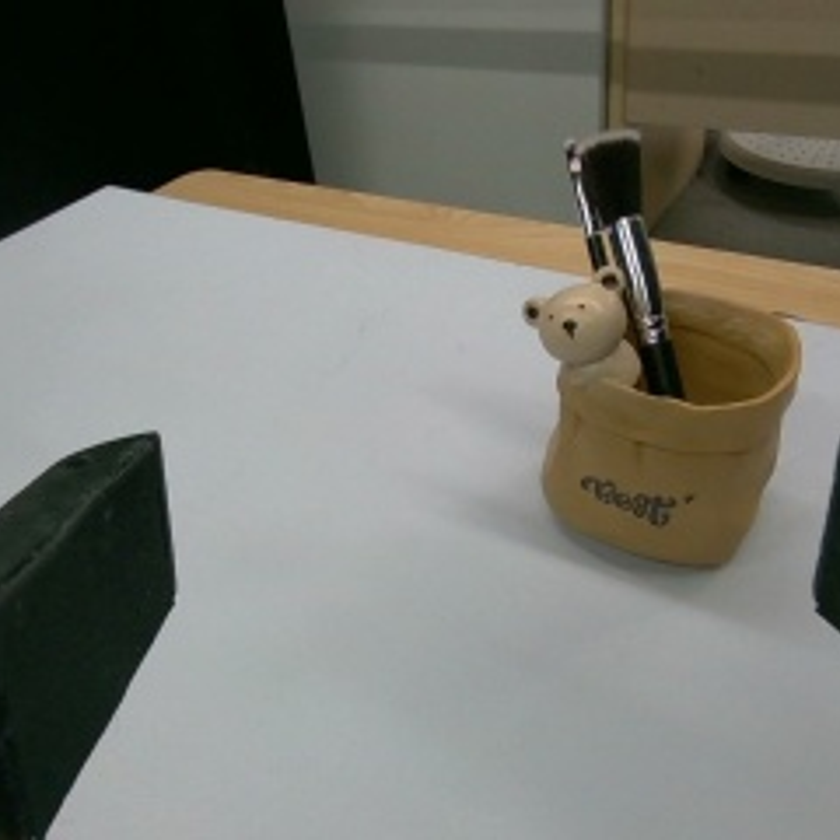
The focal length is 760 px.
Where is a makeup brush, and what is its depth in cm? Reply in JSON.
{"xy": [603, 152], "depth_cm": 26.7}
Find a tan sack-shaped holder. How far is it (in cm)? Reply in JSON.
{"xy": [656, 470], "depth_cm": 24.7}
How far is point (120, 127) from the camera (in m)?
1.465
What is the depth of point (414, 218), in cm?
58.2
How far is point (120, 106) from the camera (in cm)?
145.3
